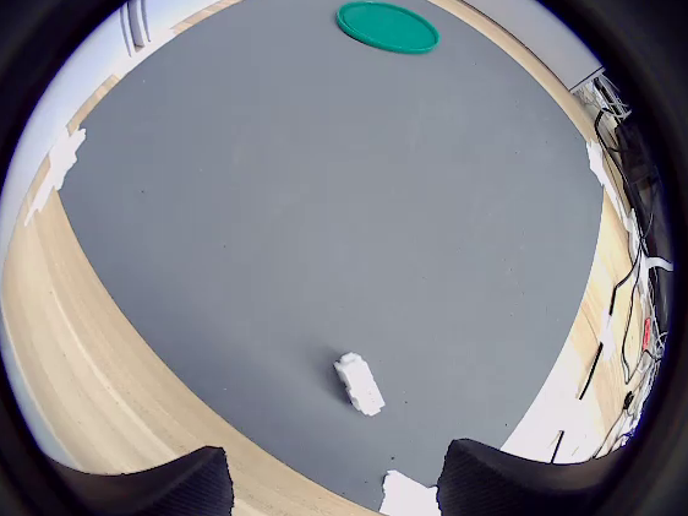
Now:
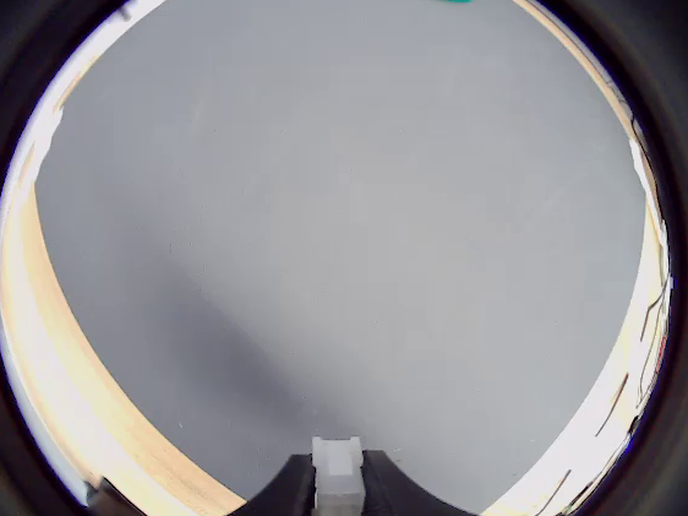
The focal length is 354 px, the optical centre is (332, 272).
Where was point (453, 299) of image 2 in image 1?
[428, 275]
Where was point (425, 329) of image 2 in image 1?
[411, 296]
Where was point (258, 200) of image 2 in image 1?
[293, 211]
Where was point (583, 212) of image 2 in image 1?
[526, 211]
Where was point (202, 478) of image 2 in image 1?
[240, 447]
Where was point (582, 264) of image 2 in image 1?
[528, 249]
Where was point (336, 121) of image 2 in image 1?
[343, 158]
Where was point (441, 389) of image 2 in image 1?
[428, 341]
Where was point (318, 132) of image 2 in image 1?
[332, 165]
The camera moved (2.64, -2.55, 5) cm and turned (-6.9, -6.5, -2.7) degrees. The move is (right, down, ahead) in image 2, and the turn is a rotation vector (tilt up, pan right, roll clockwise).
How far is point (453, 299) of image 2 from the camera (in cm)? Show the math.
Match in image 1: (428, 275)
Lens distortion: too large to triangulate
Estimated depth ≈ 11.6 cm
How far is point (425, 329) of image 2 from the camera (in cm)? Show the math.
Match in image 1: (411, 296)
Lens distortion: small
Without the rotation = (411, 296) rotated by (6.9, 6.5, 2.7) degrees = (454, 258)
Shift in y = 258 - 329 = -71 px
Pixels from centre = 258 - 272 = -14 px
Depth = (focal length * move down - pixels from centre * move ahead) / shift = (354 * (-2.55) - (-14) * 5) / (-71) = (-902.7 - (-70)) / (-71) = -832.7 / (-71) = 11.7 cm
